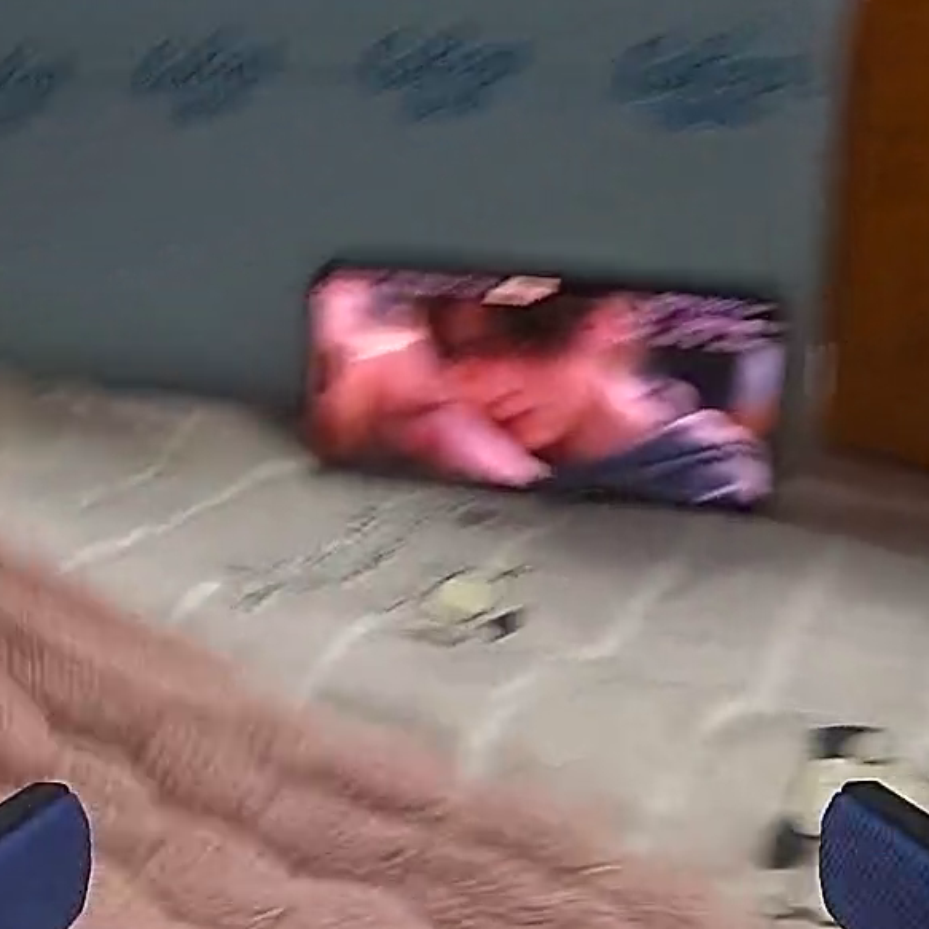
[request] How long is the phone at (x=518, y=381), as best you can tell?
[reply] 16.0 cm
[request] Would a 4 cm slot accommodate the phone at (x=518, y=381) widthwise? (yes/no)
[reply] no
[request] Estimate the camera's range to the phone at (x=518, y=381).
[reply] 39.2 cm
